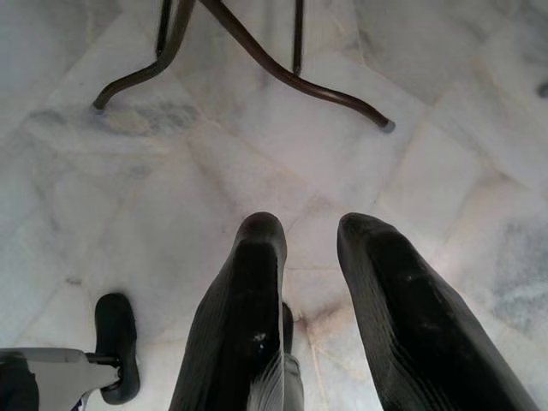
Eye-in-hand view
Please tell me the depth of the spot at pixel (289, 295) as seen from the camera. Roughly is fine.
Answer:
0.66 metres
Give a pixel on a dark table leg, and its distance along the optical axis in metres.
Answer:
(282, 72), 0.59 metres
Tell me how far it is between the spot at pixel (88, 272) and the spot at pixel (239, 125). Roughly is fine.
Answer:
0.43 metres
